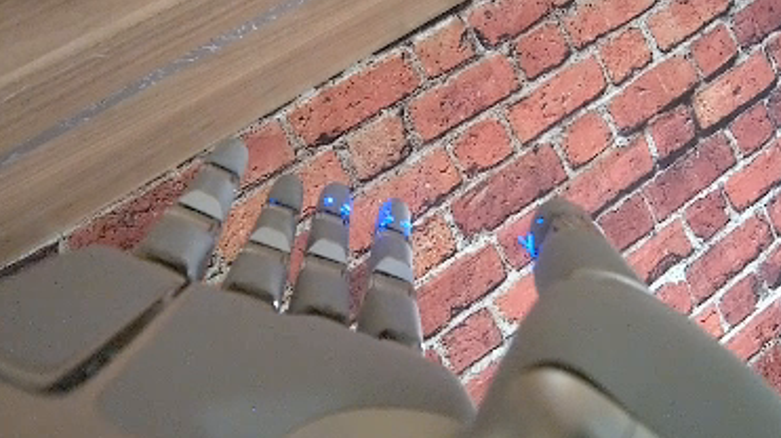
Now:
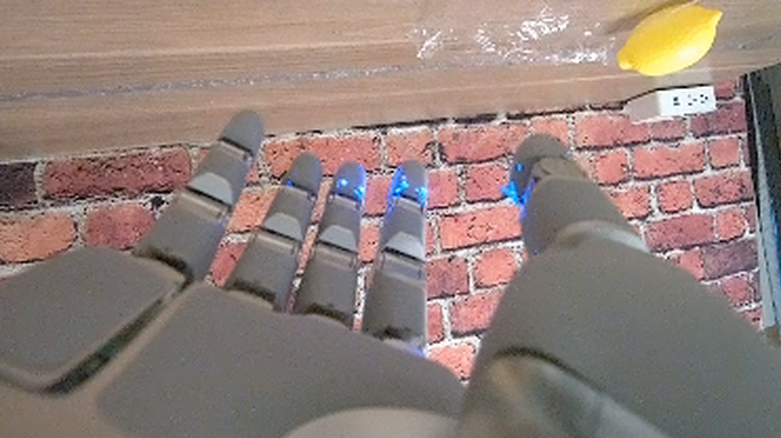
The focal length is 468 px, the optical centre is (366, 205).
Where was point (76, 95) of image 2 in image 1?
[58, 135]
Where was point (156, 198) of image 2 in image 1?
hidden
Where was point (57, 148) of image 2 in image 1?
[71, 215]
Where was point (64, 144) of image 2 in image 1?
[74, 207]
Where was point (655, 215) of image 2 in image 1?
[737, 4]
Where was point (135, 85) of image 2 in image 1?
[121, 89]
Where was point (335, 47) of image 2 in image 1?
out of view
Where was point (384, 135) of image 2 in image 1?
[411, 47]
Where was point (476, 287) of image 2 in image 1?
[573, 168]
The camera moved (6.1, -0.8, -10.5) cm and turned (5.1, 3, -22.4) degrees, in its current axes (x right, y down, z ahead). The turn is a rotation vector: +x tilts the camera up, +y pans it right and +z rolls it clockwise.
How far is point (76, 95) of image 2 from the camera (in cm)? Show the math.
Same point in image 1: (58, 135)
Lens distortion: small, but non-square pixels can throw off triangulation
Estimated depth ≈ 43.8 cm
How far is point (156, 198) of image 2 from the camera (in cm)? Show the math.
Same point in image 1: hidden, so can't triangulate
Estimated depth ≈ 67.6 cm
